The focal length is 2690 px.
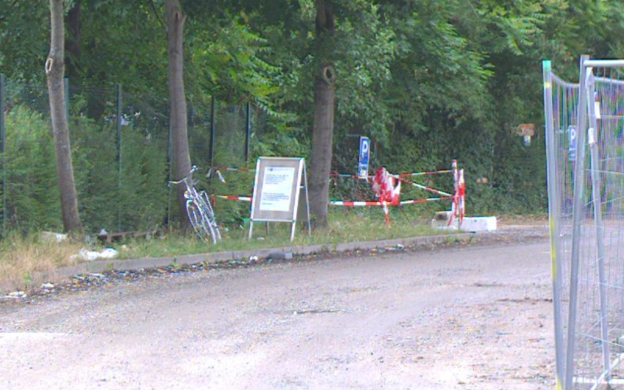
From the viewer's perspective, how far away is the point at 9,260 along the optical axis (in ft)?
84.2

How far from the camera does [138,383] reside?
17.2 metres

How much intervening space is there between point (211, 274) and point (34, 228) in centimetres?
230

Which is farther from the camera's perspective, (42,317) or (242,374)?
(42,317)

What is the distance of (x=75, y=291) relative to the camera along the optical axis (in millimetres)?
25175

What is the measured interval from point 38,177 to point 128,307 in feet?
23.1

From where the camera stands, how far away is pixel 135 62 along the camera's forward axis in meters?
40.5

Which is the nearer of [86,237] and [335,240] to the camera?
[86,237]

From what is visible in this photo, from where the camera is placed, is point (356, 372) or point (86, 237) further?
point (86, 237)

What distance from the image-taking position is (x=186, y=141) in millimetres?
38516

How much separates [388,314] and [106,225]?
24.4 feet

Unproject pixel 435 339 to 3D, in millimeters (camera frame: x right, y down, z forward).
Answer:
(965, 1119, 21082)

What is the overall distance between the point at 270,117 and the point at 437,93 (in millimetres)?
9405

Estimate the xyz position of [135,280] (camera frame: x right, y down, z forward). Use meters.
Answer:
(-1.79, 0.86, 27.23)

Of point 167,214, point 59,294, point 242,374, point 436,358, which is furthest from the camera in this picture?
point 167,214

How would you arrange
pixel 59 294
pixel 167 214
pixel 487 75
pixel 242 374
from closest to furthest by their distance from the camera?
pixel 242 374, pixel 59 294, pixel 167 214, pixel 487 75

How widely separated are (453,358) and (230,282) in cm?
764

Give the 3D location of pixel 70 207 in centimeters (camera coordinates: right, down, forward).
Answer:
(-285, 16, 3168)

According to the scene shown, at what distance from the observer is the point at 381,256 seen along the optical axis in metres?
32.1

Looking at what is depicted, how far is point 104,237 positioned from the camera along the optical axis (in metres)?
29.2

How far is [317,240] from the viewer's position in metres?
34.1

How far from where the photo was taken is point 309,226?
3636 cm

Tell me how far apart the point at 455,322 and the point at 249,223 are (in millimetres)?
15320
